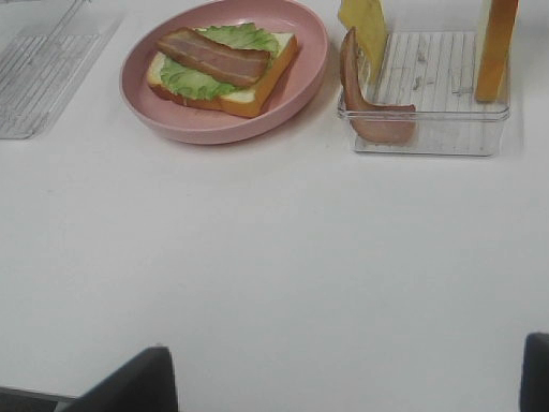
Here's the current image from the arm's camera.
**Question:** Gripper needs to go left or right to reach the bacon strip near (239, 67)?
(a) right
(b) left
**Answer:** b

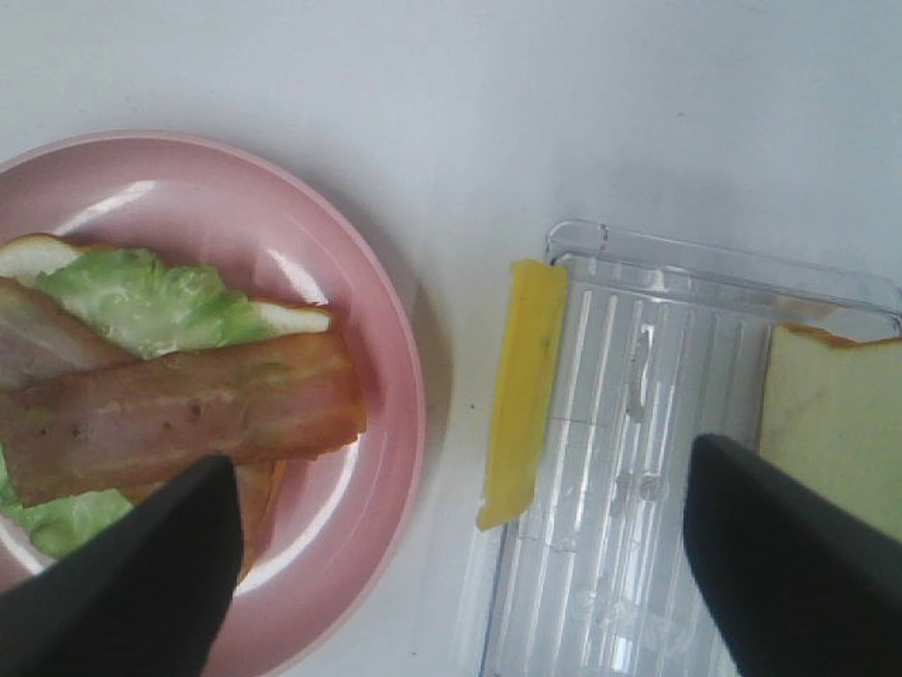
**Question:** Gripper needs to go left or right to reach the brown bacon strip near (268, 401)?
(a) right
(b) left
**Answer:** b

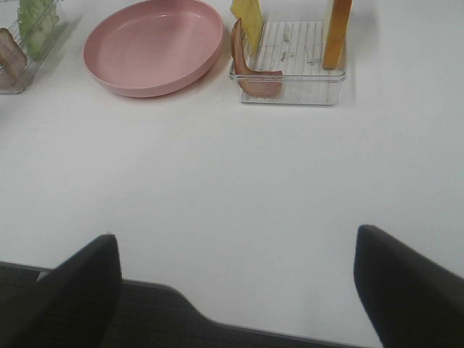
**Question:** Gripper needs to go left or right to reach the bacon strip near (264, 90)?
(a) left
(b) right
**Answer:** b

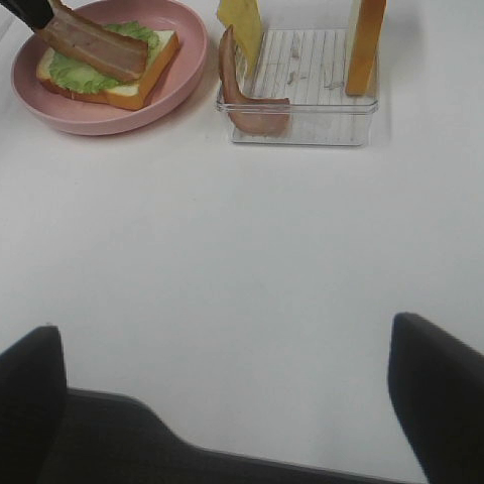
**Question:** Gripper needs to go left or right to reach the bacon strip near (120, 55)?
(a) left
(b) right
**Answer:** a

